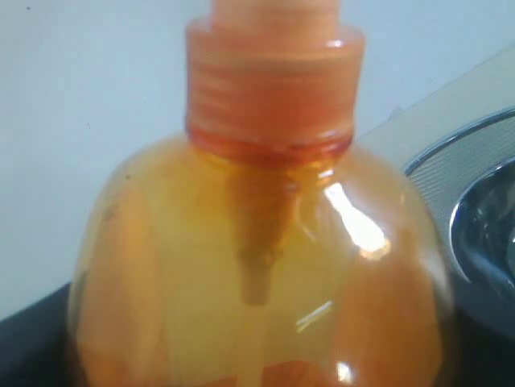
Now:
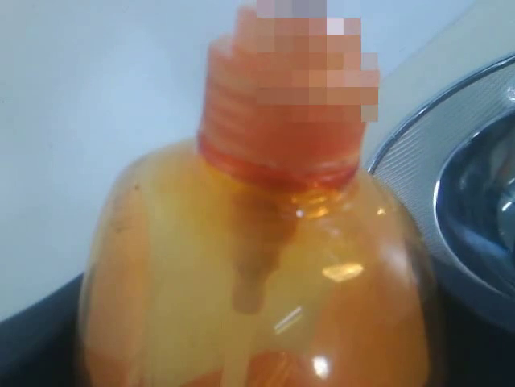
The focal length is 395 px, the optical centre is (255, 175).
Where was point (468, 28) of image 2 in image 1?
[500, 67]
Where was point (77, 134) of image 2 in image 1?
[115, 120]
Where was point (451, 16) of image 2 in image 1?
[485, 53]
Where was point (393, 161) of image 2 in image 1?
[414, 184]
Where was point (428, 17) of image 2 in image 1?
[462, 51]
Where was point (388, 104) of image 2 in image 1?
[413, 130]
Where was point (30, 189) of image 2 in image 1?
[65, 166]
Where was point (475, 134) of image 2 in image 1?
[496, 168]
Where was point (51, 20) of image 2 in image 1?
[108, 12]
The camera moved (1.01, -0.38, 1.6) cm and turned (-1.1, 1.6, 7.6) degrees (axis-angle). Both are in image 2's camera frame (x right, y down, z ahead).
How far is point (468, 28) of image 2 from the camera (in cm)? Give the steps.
Same point in image 1: (500, 67)
Lens distortion: small
With the camera's turn undone = (500, 67) rotated by (1.1, -1.6, -7.6) degrees = (470, 30)
Disparity in x = 470 - 468 = 2 px, too small to triangulate
Depth ≈ 45.9 cm
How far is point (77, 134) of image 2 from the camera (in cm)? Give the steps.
Same point in image 1: (115, 120)
Lens distortion: small
With the camera's turn undone = (115, 120) rotated by (1.1, -1.6, -7.6) degrees = (95, 132)
Disparity in x = 95 - 77 = 18 px
Pixels from centre = 95 - 255 = -160 px
Depth = (focal length × move right - pixels from centre × move ahead) / disparity = (395 × 1.01 - (-160) × 1.6) / 18 = (398.95 - (-256)) / 18 = 654.95 / 18 = 36.4 cm
